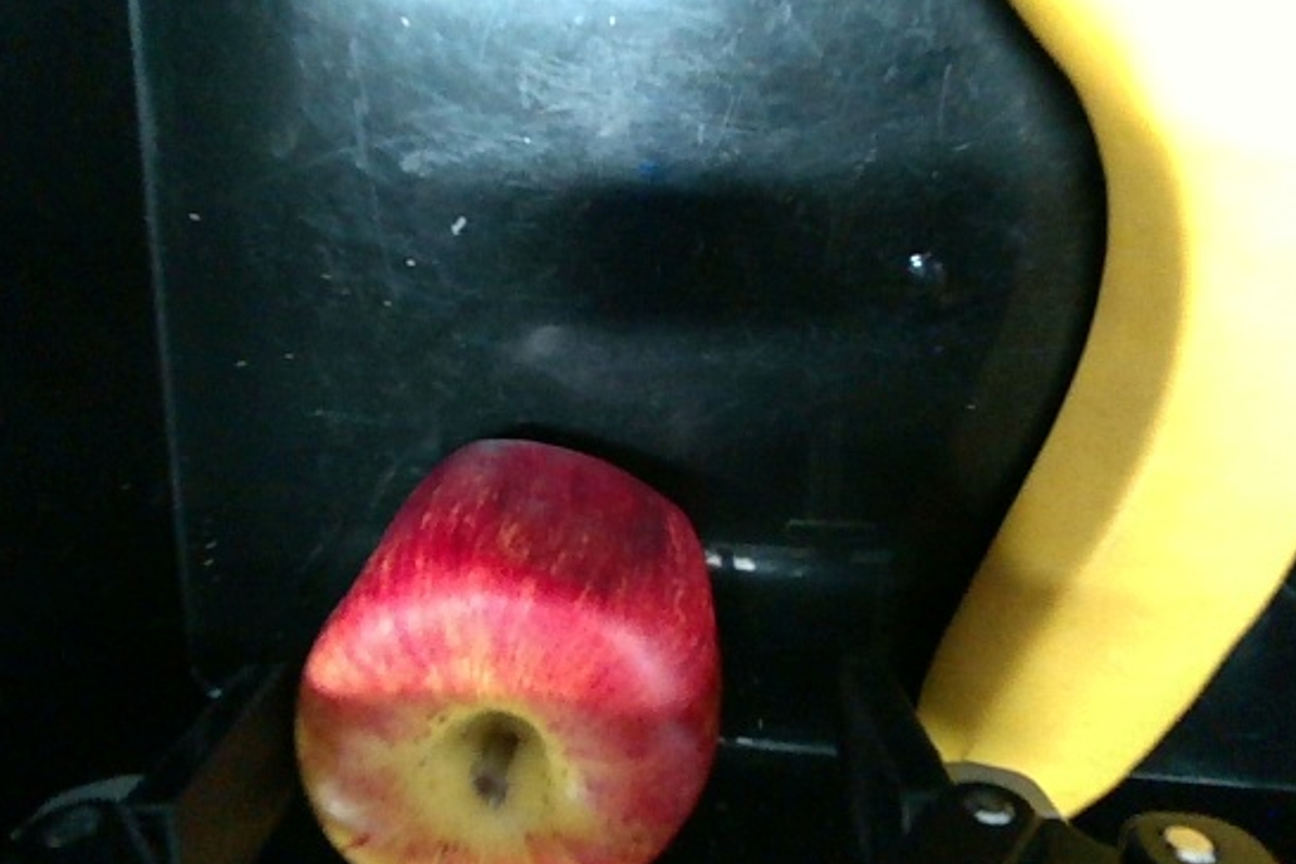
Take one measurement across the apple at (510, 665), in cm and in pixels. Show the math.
True size ≈ 6.1 cm
Edges: (305, 665), (718, 665)
Size in the image = 718 - 305 = 413 px
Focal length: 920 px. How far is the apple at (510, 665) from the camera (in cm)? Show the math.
Distance = focal length · true size / size in the image = 920 · 6.1 / 413 = 13.6 cm
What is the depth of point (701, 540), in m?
0.192
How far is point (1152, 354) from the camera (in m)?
0.146
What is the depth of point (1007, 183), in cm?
16.8
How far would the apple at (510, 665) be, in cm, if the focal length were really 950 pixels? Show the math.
Distance = focal length · true size / size in the image = 950 · 6.1 / 413 = 14.0 cm
